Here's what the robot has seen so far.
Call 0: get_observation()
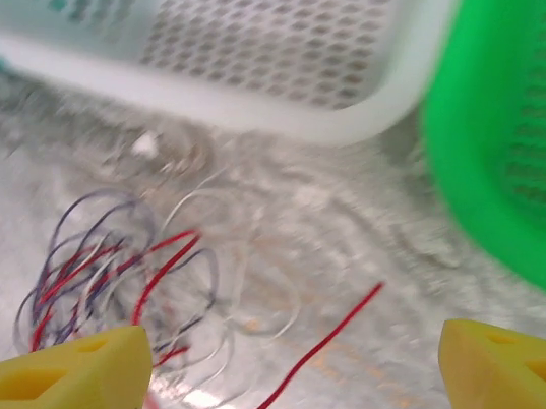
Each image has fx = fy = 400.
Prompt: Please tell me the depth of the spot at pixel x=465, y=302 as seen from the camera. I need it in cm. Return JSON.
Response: {"answer_cm": 21.6}

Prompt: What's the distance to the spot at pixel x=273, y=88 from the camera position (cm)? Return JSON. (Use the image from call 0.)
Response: {"answer_cm": 26.4}

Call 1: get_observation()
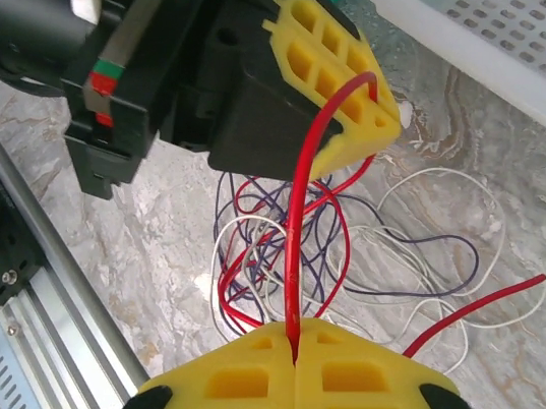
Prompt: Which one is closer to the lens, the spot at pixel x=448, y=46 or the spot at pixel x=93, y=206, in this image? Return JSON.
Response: {"answer": "spot at pixel x=448, y=46"}

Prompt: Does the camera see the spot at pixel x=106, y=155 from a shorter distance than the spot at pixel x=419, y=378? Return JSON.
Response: {"answer": false}

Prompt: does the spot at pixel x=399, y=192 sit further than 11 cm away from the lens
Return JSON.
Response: {"answer": true}

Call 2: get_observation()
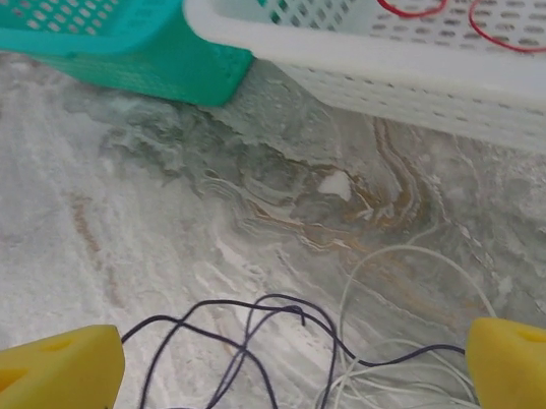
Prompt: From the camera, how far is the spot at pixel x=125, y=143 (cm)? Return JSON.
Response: {"answer_cm": 33.7}

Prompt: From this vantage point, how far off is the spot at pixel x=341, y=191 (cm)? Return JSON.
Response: {"answer_cm": 23.8}

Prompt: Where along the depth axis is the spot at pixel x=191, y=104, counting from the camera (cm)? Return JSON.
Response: {"answer_cm": 32.4}

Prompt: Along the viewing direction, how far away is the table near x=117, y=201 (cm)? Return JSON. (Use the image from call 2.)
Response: {"answer_cm": 31.3}

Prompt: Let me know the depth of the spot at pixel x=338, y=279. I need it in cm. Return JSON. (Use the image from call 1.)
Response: {"answer_cm": 28.7}

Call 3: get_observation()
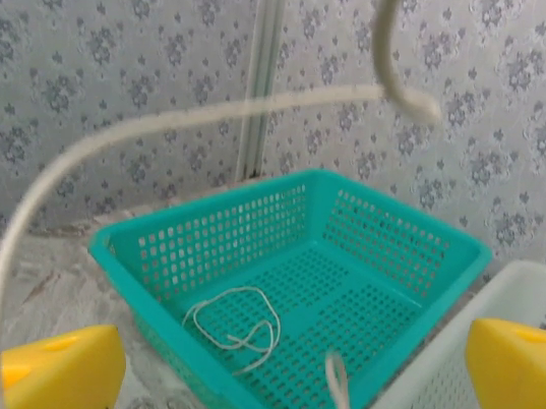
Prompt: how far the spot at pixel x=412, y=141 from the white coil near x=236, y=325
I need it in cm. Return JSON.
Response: {"answer_cm": 36.6}

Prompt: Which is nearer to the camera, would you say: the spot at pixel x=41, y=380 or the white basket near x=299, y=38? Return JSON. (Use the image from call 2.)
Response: {"answer": "spot at pixel x=41, y=380"}

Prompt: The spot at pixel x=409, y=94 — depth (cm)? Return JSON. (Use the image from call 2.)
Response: {"answer_cm": 17.8}

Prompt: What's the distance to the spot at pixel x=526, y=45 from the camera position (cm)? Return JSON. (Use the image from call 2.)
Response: {"answer_cm": 21.9}

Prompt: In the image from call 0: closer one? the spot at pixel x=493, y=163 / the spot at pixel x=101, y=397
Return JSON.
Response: {"answer": "spot at pixel x=101, y=397"}

